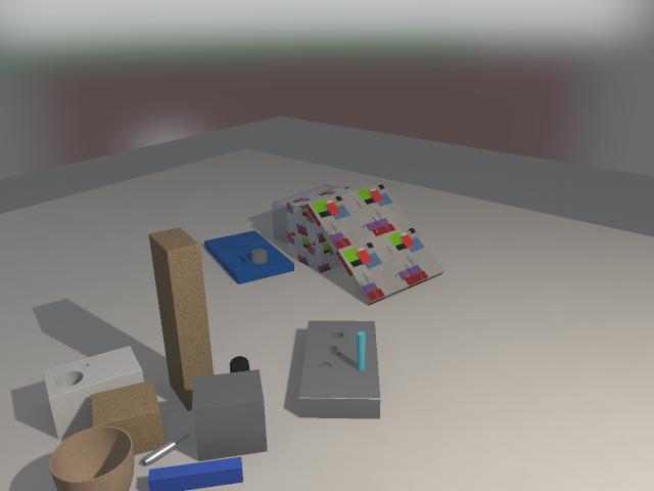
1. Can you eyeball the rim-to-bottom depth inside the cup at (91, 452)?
0.046 meters
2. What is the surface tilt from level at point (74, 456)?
82 degrees
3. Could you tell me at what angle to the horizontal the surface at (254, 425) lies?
90 degrees
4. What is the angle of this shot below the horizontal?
23 degrees
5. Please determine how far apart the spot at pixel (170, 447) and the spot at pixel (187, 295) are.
0.152 meters
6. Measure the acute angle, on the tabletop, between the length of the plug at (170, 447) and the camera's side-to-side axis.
49 degrees
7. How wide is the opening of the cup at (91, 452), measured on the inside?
0.066 meters
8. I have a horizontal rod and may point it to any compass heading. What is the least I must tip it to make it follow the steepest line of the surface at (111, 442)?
84 degrees
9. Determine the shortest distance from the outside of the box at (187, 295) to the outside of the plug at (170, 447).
0.042 meters
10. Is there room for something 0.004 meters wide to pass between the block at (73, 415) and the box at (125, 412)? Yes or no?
yes
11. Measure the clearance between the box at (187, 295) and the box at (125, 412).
0.029 meters
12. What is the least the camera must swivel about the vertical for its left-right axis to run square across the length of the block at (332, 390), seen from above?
2 degrees
